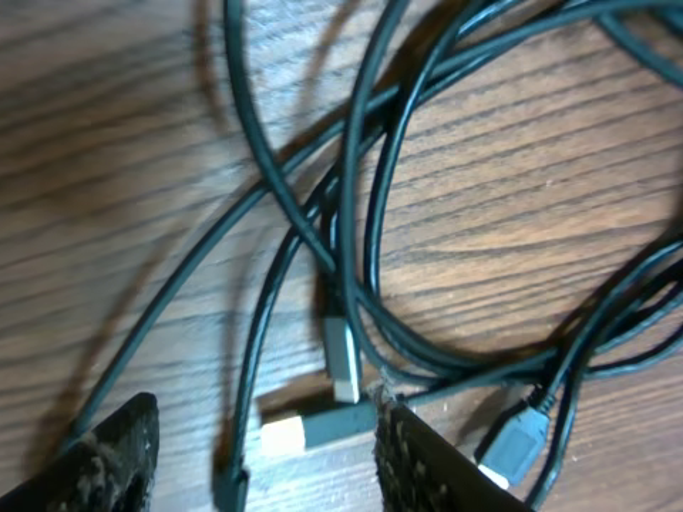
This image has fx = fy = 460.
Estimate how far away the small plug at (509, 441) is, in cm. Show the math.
Actual size ≈ 1.9 cm
Edges: (491, 429), (535, 459)
Size in the image = sqrt((535 - 491)^2 + (459 - 429)^2) = 53 px
Depth = focal length * actual size / size in the image = 460 * 1.9 / 53 = 16.5 cm
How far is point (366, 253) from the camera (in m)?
0.14
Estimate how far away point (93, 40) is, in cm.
10.9
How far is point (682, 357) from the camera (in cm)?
19.3
